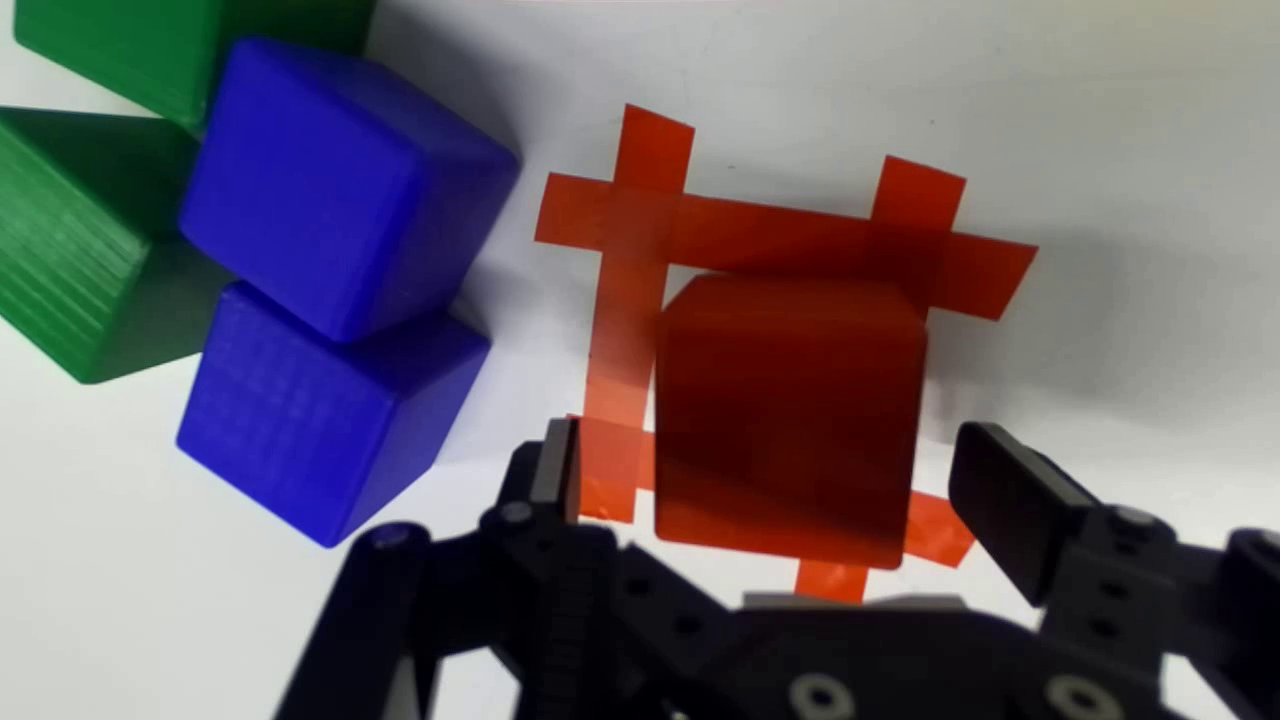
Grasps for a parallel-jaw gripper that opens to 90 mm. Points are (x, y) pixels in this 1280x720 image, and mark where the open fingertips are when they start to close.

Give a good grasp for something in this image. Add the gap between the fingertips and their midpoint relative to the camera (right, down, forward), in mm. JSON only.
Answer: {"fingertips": [[636, 384], [956, 413]], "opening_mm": 70, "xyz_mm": [36, 9, 155]}

